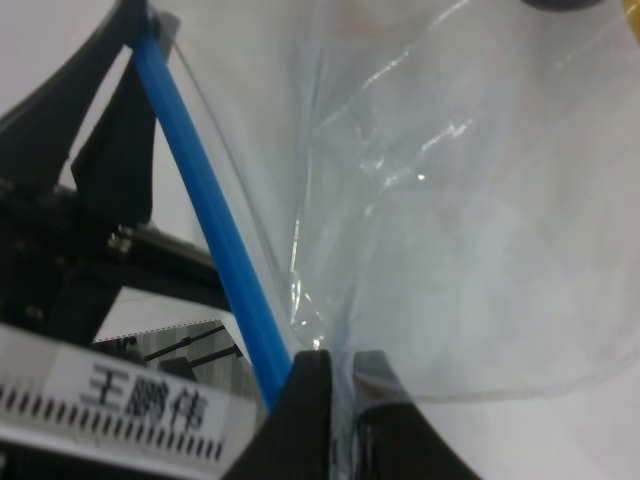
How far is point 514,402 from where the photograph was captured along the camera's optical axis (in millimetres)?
265

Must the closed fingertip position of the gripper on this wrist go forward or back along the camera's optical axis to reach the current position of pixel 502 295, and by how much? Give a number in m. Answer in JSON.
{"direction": "forward", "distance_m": 0.137}

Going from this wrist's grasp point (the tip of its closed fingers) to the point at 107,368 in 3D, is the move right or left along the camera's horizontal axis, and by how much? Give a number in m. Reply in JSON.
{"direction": "left", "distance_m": 0.042}

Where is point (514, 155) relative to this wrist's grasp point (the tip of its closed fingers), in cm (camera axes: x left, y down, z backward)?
(-7.6, -6.7, -13.0)

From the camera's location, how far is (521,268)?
0.25m

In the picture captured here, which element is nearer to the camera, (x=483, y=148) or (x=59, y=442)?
(x=59, y=442)

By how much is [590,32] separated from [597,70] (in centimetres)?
1.4

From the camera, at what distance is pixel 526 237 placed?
247 millimetres

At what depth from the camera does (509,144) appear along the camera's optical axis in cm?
25.1

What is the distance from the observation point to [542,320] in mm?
246

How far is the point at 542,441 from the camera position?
254mm

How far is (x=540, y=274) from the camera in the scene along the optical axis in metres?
0.24

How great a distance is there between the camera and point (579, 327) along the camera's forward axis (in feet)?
0.77

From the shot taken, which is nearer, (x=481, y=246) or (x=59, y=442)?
(x=59, y=442)

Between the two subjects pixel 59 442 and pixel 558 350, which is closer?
pixel 59 442

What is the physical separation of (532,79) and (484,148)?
0.110 feet

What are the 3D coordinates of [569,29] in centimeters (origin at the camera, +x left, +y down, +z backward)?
(-9.2, -7.8, -22.2)

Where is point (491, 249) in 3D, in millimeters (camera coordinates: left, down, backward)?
(-74, 3, -258)

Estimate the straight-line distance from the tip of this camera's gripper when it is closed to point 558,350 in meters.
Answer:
0.16

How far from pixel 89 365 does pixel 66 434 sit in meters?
0.02

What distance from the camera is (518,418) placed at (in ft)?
0.87

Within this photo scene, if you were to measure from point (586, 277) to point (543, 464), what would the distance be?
0.08 m

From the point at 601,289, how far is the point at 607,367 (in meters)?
0.03

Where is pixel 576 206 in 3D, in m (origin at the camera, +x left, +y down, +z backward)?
(-0.098, -0.014, -0.231)

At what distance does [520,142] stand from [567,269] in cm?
5.4
